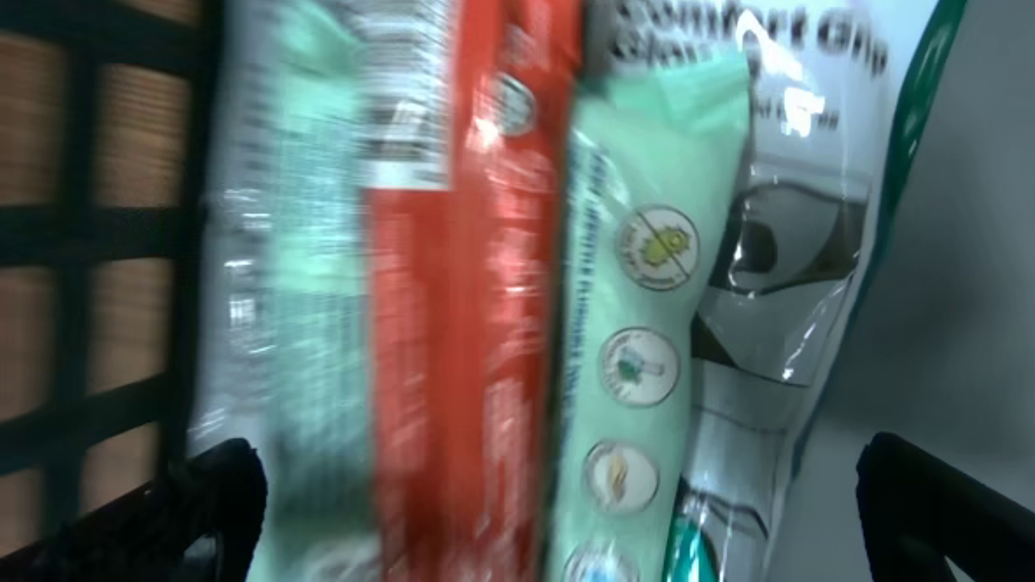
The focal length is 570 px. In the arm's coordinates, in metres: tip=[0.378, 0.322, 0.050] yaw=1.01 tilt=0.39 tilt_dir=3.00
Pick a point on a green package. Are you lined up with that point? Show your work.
Green package: at (659, 123)
Where the gripper would land: (556, 468)
Error right in the picture ≈ 0.016 m
Error up in the picture ≈ 0.056 m
Picture right, in the arm's axes = (cos(yaw), sin(yaw)) = (cos(1.01), sin(1.01)) = (0.532, 0.847)
Picture up, in the arm's axes = (-sin(yaw), cos(yaw)) = (-0.847, 0.532)
Move = error right × picture right + error up × picture up = 0.016 × (0.532, 0.847) + 0.056 × (-0.847, 0.532) = (-0.039, 0.043) m
New position = tip + move = (0.378, 0.322) + (-0.039, 0.043) = (0.339, 0.365) m
Length of the move = √((-0.039)² + 0.043²) = 0.058 m
Lined up (within 0.02 m)? 0.058 ≥ 0.02, so no
